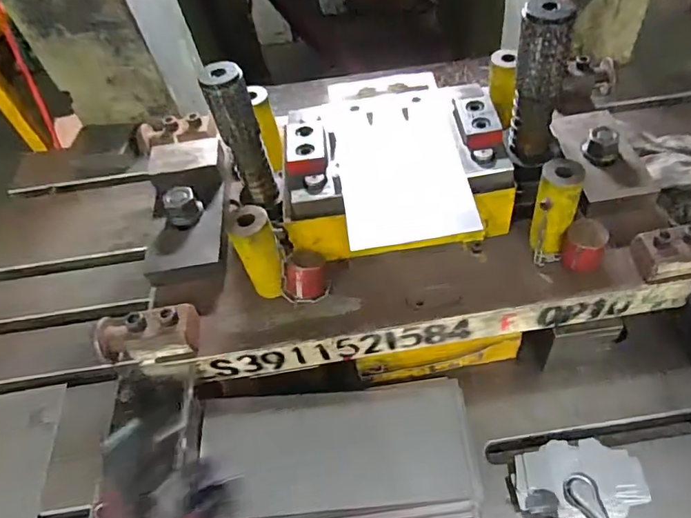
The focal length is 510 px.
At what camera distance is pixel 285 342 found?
1.704 feet

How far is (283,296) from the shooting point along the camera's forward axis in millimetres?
543

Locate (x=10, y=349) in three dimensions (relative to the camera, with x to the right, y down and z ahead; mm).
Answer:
(-474, 134, 783)

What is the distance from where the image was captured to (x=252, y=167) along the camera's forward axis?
562 millimetres

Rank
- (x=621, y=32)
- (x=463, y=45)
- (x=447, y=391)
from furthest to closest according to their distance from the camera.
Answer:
(x=463, y=45) → (x=621, y=32) → (x=447, y=391)

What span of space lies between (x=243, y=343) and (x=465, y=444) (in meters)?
0.25

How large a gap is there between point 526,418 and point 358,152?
34.8 cm

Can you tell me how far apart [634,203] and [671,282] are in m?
0.11

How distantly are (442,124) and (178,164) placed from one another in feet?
1.00

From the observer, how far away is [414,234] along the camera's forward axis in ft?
1.56

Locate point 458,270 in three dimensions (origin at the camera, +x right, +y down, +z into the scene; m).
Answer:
(0.124, 0.014, 0.545)

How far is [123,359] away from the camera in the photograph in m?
0.52

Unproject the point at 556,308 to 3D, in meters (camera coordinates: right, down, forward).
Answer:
(0.216, 0.051, 0.500)

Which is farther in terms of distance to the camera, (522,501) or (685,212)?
(685,212)

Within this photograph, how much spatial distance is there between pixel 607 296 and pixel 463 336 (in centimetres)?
15.3

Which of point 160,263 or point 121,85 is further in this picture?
point 121,85

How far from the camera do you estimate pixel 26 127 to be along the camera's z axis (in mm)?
1158

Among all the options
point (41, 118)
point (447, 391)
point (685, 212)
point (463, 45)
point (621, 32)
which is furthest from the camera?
point (463, 45)

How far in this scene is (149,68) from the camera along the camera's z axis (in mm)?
943

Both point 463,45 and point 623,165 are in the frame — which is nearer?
point 623,165

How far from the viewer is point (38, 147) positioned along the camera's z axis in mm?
1187

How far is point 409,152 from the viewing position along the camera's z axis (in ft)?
1.79

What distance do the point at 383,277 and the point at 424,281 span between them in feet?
0.14
